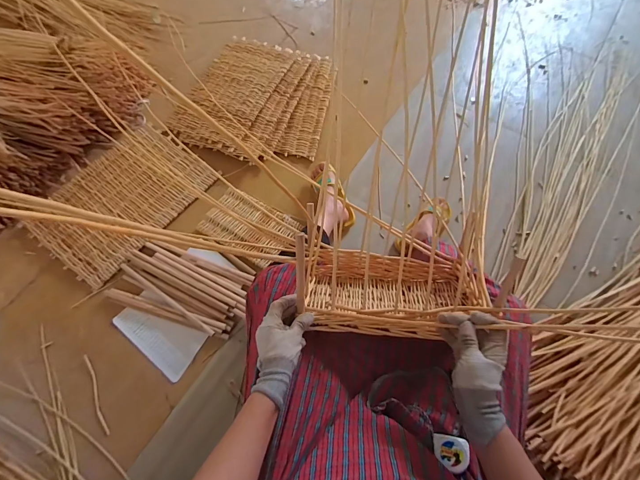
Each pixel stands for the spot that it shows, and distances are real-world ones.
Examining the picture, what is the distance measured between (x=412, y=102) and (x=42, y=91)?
1277 millimetres

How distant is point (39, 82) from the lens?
1.111 metres

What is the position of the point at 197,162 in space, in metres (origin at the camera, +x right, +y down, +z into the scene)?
(-0.429, -0.270, 1.157)

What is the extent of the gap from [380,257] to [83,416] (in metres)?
0.865

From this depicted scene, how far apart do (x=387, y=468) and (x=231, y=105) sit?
116.1 cm

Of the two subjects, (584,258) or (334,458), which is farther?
(584,258)

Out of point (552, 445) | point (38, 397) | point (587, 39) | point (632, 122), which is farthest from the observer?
point (587, 39)

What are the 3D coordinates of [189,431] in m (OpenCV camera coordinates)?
(-0.335, 0.494, 0.834)

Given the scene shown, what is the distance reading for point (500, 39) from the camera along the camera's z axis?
1.409 meters

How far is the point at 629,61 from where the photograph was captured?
136.1 cm

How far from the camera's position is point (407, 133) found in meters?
1.233

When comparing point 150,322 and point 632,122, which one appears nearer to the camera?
point 150,322

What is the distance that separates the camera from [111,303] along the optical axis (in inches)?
37.93

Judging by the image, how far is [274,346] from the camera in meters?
0.524

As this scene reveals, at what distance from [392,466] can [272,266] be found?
1.332 ft

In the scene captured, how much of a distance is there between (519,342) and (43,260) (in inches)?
51.11

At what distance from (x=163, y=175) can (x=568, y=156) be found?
1451 mm

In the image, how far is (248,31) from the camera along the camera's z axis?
147.5cm

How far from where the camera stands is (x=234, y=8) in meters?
1.503

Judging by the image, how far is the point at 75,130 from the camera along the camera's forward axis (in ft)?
3.538

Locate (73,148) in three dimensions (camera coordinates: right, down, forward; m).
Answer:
(-0.847, -0.313, 1.147)

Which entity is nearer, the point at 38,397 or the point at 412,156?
the point at 38,397

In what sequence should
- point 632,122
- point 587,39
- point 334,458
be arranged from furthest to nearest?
point 587,39 > point 632,122 > point 334,458
